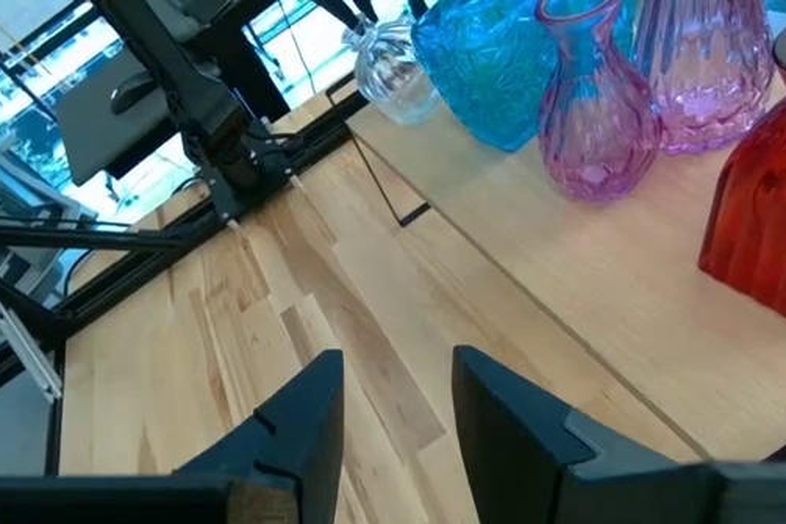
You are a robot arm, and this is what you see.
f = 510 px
side offset from the jaws to the vase near (x=599, y=124) (mm): 112 right
the vase near (x=599, y=124) depth (mm): 251
the vase near (x=599, y=124) vert. offset from the gripper axis, wrist cam (mm): 41 up
